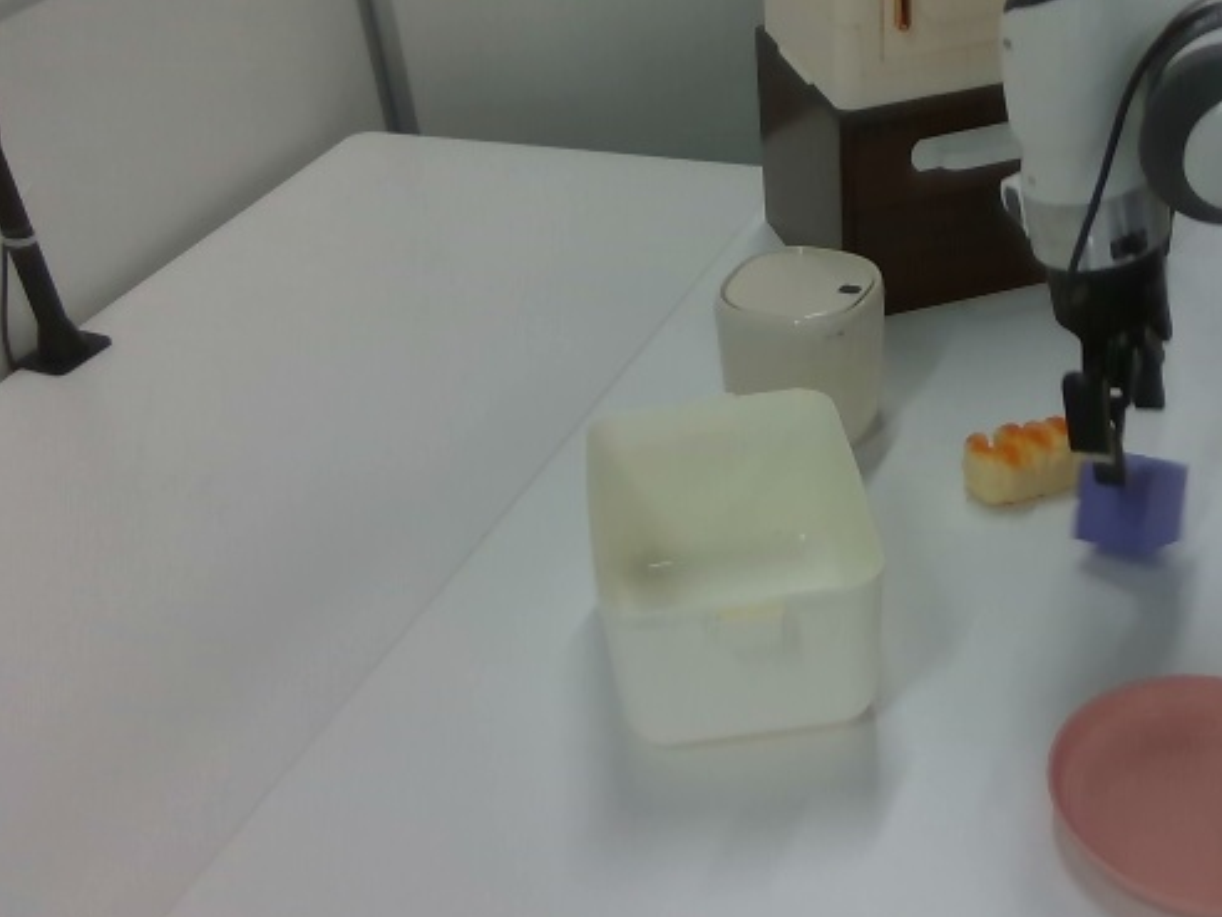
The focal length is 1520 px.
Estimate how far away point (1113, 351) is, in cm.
99.4
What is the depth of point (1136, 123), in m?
0.902
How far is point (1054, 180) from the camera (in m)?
0.923
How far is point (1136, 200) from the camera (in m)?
0.924
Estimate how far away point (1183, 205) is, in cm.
83.8
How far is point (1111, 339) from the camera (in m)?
0.986
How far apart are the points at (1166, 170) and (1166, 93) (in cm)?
4.1
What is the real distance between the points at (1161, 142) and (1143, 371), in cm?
29.2
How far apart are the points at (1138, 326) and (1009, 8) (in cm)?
22.4
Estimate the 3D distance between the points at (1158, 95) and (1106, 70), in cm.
5.7
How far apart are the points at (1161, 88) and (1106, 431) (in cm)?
24.4
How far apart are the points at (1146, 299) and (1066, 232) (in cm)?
7.7
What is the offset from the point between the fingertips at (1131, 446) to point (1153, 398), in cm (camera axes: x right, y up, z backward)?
2.0, 3.5, -1.6
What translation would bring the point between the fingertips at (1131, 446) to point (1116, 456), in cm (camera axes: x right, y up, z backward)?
-2.3, -0.9, 4.9
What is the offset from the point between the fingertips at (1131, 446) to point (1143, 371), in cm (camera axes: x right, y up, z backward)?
1.0, 5.4, -0.5
